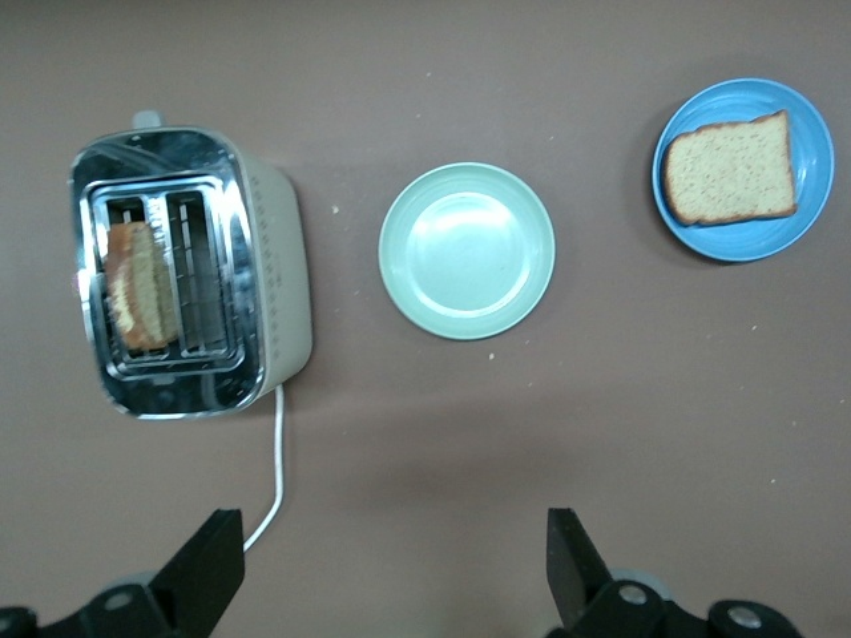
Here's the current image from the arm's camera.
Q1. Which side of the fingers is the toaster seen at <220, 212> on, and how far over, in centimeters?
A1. left: 16.6

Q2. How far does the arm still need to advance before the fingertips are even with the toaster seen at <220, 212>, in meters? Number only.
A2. 0.278

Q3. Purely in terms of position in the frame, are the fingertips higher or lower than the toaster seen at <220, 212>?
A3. lower

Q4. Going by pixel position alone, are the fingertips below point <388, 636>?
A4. no

